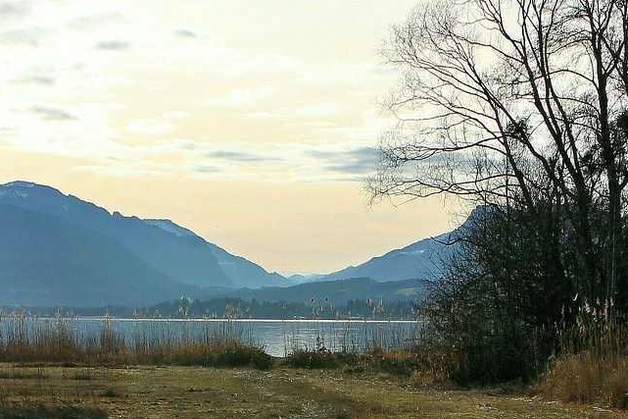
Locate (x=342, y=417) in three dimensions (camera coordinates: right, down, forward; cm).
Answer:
(38, 279, 1231)

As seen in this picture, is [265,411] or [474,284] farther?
[474,284]

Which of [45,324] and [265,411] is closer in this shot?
[265,411]

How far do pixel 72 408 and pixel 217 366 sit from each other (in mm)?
12621

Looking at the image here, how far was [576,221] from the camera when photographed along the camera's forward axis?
19.7 m

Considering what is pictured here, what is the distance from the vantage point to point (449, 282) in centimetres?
2135

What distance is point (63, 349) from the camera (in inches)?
1005

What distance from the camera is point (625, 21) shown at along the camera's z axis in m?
20.6

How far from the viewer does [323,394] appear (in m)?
16.3

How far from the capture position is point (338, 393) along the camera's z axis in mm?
16586

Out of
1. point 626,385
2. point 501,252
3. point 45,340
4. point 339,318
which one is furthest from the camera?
point 339,318

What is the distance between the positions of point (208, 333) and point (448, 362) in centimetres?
990

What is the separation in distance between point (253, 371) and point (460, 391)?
7.33m

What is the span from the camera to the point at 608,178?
780 inches

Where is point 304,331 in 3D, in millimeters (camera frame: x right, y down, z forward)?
(-666, 7962, 59913)

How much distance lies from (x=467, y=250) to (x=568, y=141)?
3.28m

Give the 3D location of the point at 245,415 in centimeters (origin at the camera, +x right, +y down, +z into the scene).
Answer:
(-97, 290, 1280)

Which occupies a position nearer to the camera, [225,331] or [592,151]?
[592,151]

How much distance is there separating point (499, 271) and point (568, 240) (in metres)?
1.64

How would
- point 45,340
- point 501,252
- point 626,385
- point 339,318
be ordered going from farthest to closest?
point 339,318
point 45,340
point 501,252
point 626,385

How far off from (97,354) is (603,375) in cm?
1615

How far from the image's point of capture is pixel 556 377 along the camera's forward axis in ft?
48.3

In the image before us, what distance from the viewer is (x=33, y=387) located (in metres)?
16.8
